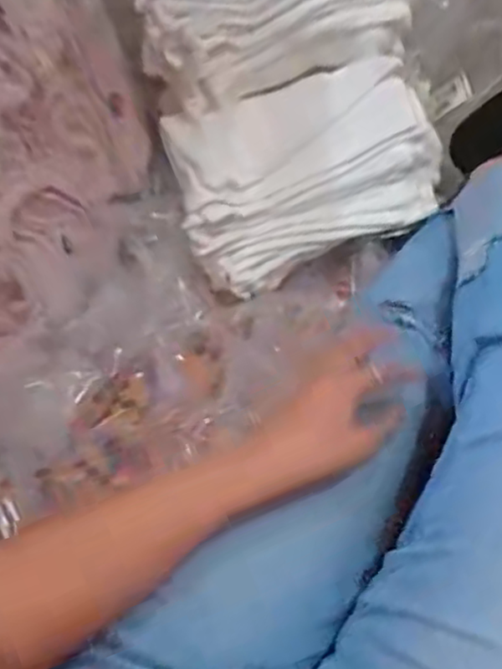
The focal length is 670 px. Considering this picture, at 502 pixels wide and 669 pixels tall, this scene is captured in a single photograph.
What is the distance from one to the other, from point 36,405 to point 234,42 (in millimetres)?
388

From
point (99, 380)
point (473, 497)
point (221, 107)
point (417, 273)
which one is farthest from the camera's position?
point (221, 107)

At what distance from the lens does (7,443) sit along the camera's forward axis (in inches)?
25.20

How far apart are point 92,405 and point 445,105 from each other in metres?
0.475

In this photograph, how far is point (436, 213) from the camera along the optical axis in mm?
667

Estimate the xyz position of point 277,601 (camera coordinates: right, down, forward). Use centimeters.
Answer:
(1.8, 17.5, 41.9)

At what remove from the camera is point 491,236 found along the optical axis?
1.787 feet

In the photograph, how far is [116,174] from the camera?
757mm

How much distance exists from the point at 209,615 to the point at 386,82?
0.505m

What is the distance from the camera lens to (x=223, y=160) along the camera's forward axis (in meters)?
0.694

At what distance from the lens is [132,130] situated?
2.448ft

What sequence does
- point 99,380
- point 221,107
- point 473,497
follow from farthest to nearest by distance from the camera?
point 221,107
point 99,380
point 473,497

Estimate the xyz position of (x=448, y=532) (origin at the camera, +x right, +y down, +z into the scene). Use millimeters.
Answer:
(126, 126, 398)

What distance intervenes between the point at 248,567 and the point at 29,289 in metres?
0.356

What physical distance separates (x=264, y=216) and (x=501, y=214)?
8.83 inches

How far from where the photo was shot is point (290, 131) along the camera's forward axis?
2.267 feet

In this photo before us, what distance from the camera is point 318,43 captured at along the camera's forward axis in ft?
2.339

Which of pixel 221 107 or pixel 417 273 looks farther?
pixel 221 107

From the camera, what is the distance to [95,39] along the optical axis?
71.4cm

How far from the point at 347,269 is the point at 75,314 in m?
0.261

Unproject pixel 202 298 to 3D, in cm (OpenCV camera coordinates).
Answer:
(-4.1, -3.0, 68.9)

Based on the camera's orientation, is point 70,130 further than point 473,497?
Yes
